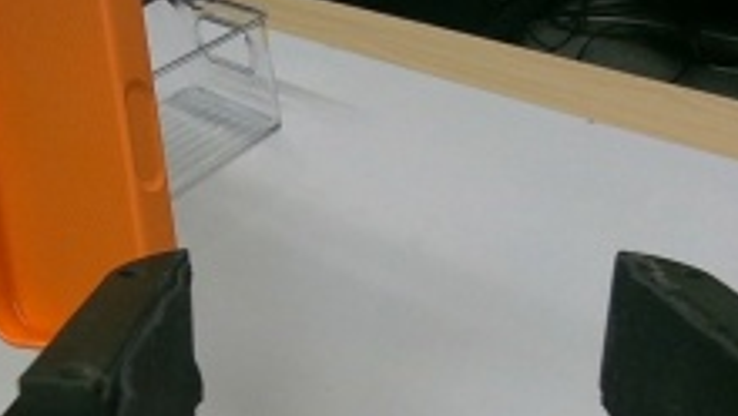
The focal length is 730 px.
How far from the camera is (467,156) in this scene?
41.3cm

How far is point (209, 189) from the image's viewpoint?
40.9cm

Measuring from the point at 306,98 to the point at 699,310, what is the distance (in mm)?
410

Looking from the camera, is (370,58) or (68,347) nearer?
(68,347)

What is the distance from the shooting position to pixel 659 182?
0.38 metres

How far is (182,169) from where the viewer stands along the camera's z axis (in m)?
0.42

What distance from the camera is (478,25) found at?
1744mm

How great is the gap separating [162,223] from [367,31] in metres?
0.45

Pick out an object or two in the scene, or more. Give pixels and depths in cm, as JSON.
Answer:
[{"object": "orange case", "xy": [55, 109], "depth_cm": 19.0}]

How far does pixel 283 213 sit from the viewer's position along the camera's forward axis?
0.39 meters

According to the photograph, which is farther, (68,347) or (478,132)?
(478,132)

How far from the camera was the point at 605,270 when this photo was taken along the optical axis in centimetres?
33.3

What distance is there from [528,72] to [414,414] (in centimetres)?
31.3

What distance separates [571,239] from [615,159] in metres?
0.07

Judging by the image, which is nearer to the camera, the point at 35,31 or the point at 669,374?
the point at 669,374

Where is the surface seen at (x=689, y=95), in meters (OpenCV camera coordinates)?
(0.205, -0.072, 0.482)

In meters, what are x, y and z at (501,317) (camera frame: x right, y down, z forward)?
(0.057, 0.047, 0.316)

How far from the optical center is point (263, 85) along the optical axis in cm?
44.5
